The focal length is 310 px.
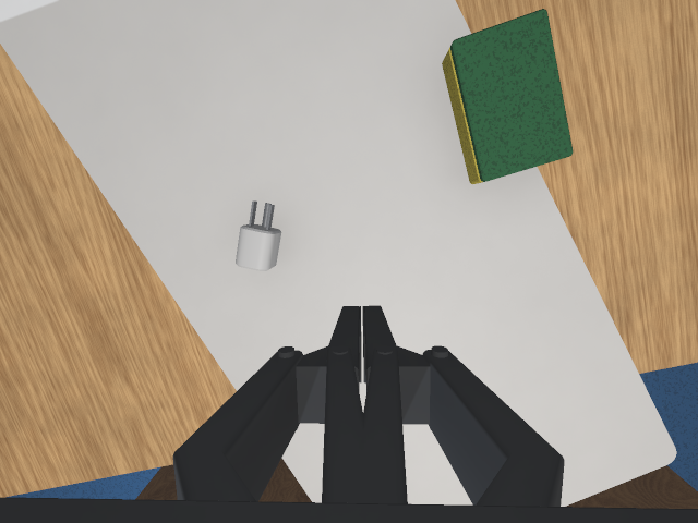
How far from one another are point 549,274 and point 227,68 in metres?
0.283

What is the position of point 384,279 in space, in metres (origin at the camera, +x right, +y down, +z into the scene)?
(0.028, 0.014, 0.244)

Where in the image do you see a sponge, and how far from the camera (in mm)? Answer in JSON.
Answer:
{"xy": [507, 98], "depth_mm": 191}

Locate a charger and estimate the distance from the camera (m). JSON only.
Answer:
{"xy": [259, 242], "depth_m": 0.214}

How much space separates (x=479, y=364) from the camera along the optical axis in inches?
9.88

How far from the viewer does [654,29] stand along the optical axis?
0.208 metres

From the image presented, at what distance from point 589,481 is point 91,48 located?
0.523 meters

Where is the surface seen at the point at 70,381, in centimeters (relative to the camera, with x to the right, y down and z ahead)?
(-25.1, 10.8, 27.9)

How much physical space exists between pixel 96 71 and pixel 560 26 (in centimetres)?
33.2

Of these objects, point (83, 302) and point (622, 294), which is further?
point (83, 302)

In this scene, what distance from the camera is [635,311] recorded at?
23.9 cm

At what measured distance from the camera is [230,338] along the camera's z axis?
0.260 meters

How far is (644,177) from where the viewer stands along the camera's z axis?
0.223 meters

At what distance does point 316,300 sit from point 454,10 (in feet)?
0.746

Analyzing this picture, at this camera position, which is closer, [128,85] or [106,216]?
[128,85]

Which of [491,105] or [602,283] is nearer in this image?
[491,105]

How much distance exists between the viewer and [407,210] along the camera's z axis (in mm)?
234

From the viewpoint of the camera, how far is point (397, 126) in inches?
8.84

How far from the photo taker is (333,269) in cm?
24.5
